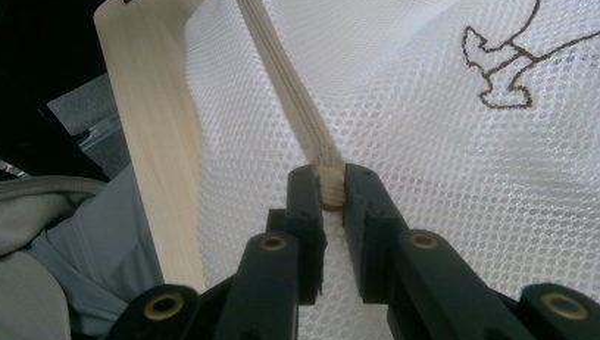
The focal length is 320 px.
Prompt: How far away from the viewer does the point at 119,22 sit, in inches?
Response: 13.8 in

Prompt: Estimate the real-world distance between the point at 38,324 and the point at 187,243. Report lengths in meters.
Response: 0.172 m

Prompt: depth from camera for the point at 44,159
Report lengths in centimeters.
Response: 38.7 cm

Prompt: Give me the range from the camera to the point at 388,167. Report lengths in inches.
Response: 6.3 in

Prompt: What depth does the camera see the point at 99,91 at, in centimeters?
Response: 138.4 cm

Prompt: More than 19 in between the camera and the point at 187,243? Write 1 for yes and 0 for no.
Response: 0

